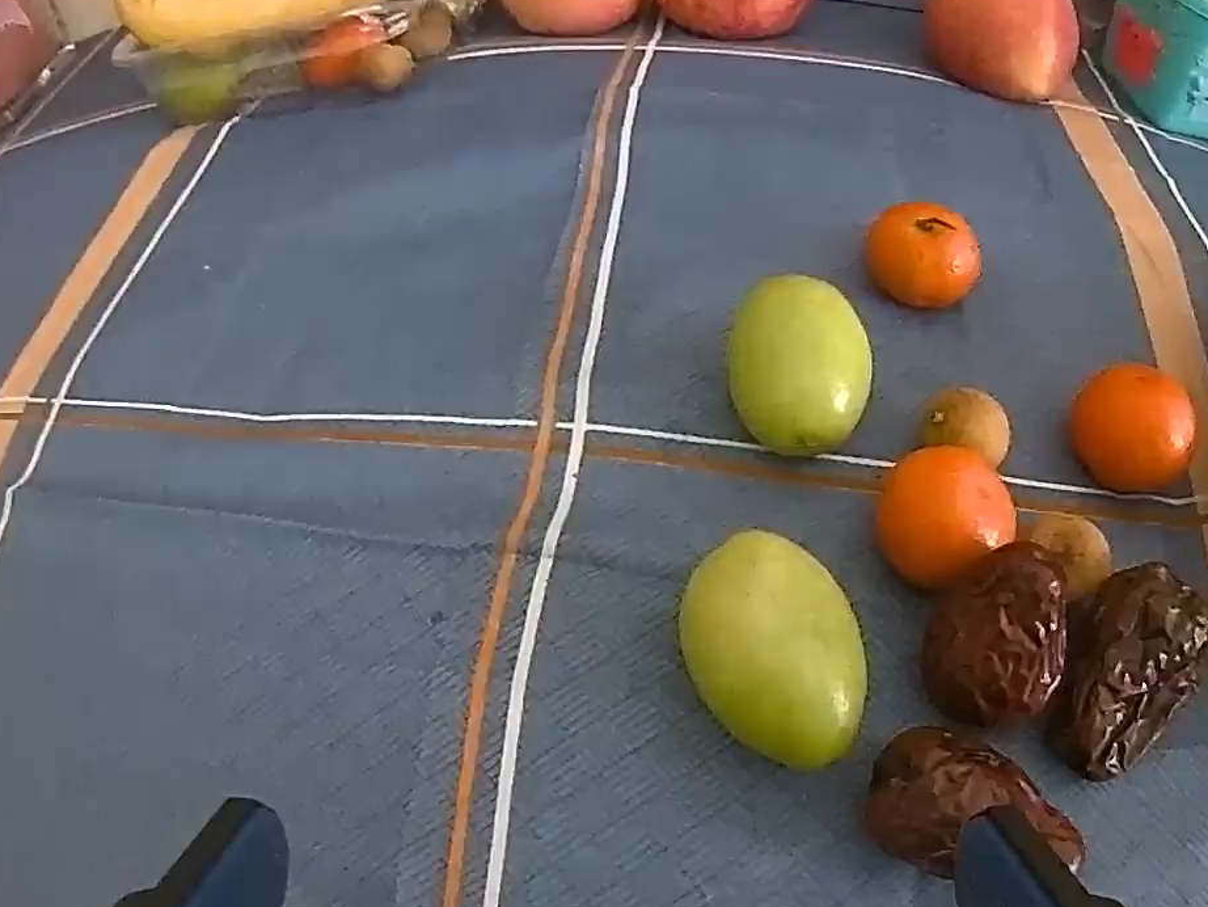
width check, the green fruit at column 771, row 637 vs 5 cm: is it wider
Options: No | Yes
No
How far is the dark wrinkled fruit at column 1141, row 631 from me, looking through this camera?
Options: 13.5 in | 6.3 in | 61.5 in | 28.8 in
6.3 in
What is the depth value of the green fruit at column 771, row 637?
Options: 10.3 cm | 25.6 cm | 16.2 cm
16.2 cm
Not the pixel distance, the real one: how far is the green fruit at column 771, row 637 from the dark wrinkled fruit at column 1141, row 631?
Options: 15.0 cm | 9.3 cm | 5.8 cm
9.3 cm
